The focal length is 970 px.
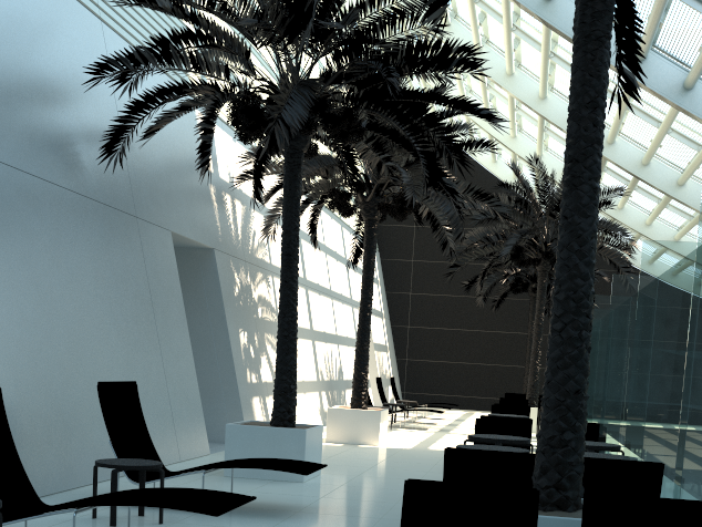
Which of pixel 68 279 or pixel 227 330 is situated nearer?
pixel 68 279

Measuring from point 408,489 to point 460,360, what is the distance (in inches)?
1245

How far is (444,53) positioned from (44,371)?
581 cm

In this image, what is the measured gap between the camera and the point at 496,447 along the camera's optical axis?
28.8 feet

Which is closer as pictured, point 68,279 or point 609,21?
point 609,21

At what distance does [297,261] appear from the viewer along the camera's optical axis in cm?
1239

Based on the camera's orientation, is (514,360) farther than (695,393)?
Yes

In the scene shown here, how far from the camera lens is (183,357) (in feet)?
45.8

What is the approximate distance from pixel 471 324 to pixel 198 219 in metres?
21.6

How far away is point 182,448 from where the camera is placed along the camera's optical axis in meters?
13.1

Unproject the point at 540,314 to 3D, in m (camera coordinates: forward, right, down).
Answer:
(24.64, 4.81, 1.27)

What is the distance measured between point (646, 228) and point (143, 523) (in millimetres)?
23781

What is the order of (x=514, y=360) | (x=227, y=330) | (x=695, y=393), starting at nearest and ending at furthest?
(x=695, y=393), (x=227, y=330), (x=514, y=360)

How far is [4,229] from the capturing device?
9876 mm

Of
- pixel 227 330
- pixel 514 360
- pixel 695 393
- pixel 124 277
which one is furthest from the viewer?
pixel 514 360

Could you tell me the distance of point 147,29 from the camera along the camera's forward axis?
51.2 feet

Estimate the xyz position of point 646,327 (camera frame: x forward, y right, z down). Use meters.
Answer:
(8.16, 2.50, 0.52)

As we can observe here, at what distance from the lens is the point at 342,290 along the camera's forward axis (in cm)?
2793

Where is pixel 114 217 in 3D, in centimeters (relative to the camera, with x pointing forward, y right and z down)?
(1267, -294, -53)

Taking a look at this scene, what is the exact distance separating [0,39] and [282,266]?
3.84 metres

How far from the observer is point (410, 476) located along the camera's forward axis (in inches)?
501

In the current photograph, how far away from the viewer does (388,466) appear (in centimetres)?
1386

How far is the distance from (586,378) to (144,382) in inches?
300
